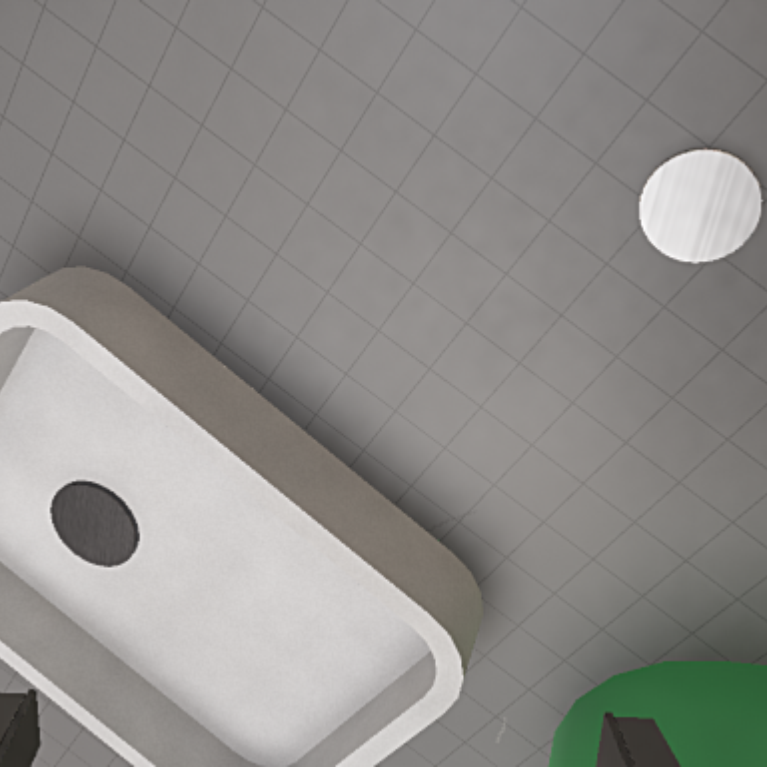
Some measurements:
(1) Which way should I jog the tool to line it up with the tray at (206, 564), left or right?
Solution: Left.
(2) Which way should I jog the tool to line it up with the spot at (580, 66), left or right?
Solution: Right.
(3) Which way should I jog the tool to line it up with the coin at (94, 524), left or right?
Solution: Left.
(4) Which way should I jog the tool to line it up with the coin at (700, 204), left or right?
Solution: Right.
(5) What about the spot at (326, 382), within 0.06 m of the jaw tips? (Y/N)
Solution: N
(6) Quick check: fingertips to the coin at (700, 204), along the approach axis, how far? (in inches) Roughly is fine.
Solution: About 2 in.
